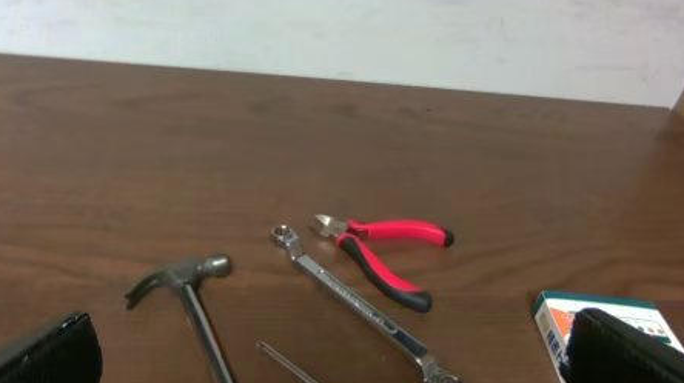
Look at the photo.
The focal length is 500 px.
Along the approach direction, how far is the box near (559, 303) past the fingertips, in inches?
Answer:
7.0 inches.
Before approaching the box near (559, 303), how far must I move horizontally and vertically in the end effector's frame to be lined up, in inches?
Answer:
Right by 5.8 inches / down by 5.3 inches.
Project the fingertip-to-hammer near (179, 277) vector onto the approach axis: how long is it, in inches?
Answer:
7.1 inches.
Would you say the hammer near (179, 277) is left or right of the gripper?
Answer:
Left.
